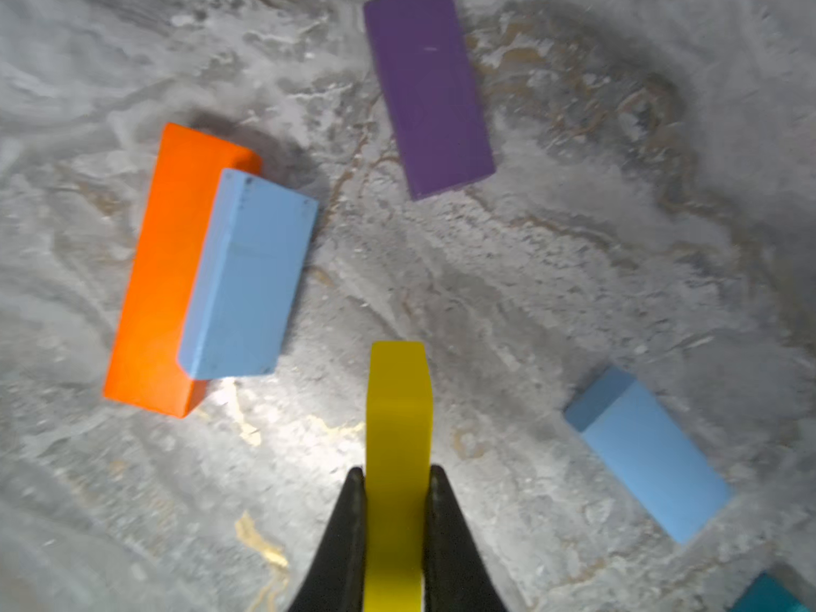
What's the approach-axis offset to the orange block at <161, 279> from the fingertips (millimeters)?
44 mm.
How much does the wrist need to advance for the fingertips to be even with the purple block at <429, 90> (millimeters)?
71 mm.
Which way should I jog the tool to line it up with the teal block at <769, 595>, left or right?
Right.
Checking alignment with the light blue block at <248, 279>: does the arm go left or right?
Left.
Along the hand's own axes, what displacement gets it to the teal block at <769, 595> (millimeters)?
156 mm to the right, 91 mm down and 21 mm forward.
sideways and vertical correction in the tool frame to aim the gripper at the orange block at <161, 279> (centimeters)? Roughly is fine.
8 cm to the left and 4 cm up.
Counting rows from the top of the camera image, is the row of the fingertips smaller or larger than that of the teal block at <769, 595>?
Smaller.
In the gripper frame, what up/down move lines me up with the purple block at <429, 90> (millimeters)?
88 mm up.
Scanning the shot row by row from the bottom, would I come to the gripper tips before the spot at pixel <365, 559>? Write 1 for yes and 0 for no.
0.
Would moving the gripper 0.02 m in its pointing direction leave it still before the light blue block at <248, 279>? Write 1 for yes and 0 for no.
1
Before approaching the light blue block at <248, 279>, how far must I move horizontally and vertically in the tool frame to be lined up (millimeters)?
49 mm to the left and 37 mm up.
